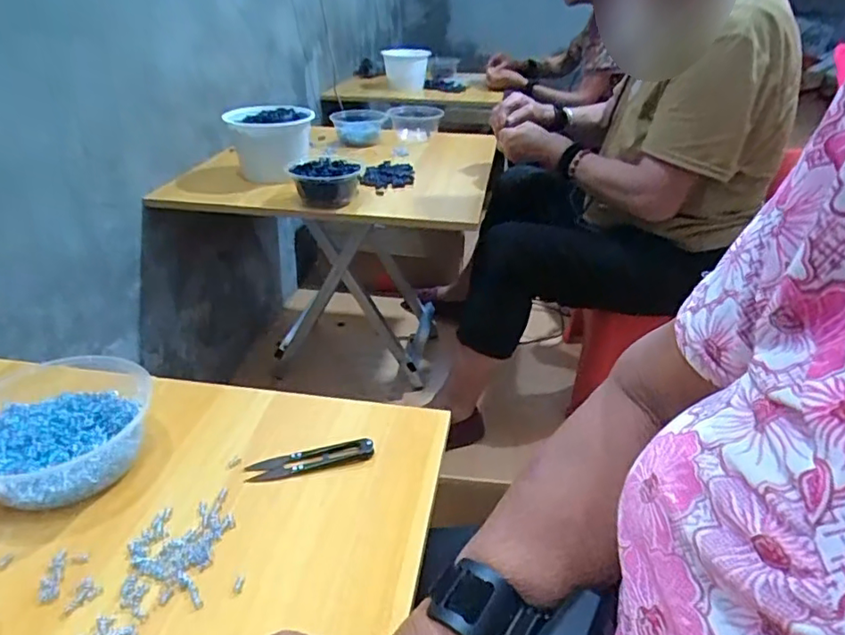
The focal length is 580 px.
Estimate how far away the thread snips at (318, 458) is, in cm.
47.8
